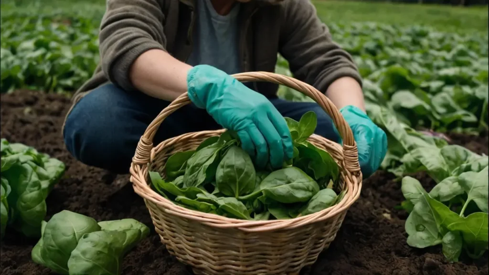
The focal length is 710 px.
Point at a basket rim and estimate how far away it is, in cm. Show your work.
Position in the image: (239, 223)
Opposite edges: (133, 185), (352, 203)
Span in pixels = √((352 - 133)² + (203 - 185)²) = 220 px
Physical span ≈ 33.1 cm
Depth = focal length · physical span / span in pixels = 710 · 33.1 / 220 = 106.8 cm
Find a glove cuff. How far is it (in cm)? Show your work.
Position in the image: (194, 86)
Opposite edges: (191, 68), (197, 107)
Span in pixels = √((197 - 191)² + (107 - 68)²) = 39 px
Physical span ≈ 6.6 cm
Depth = focal length · physical span / span in pixels = 710 · 6.6 / 39 = 120.2 cm
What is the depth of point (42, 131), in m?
1.896
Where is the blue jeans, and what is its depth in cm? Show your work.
Position in the image: (133, 113)
Opposite edges: (63, 132), (325, 113)
Span in pixels = √((325 - 63)² + (132 - 113)²) = 263 px
Physical span ≈ 53.6 cm
Depth = focal length · physical span / span in pixels = 710 · 53.6 / 263 = 144.7 cm
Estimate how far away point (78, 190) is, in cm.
151.3
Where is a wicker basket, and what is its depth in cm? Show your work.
Position in the image: (236, 234)
Opposite edges: (148, 209), (357, 197)
Span in pixels = √((357 - 148)² + (209 - 197)²) = 209 px
Physical span ≈ 32.9 cm
Depth = focal length · physical span / span in pixels = 710 · 32.9 / 209 = 111.8 cm
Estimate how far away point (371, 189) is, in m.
1.561
